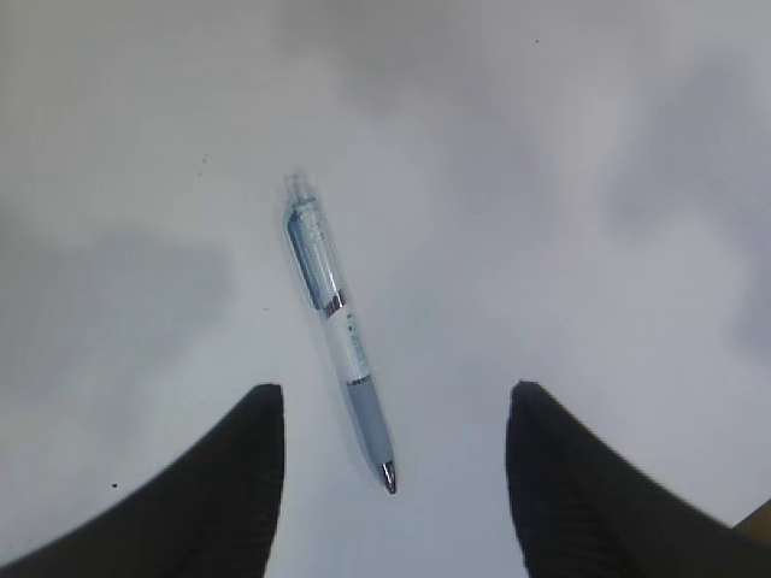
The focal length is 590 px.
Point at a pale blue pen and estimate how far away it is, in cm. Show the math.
Position in the image: (306, 225)
Edge pixels: (291, 174), (384, 485)
Size in the image = √((384 - 291)² + (485 - 174)²) = 325 px
True size ≈ 14.7 cm
Distance from the camera = focal length · true size / size in the image = 590 · 14.7 / 325 = 26.7 cm
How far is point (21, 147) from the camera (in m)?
0.250
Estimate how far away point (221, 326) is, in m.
0.263
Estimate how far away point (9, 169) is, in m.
0.250
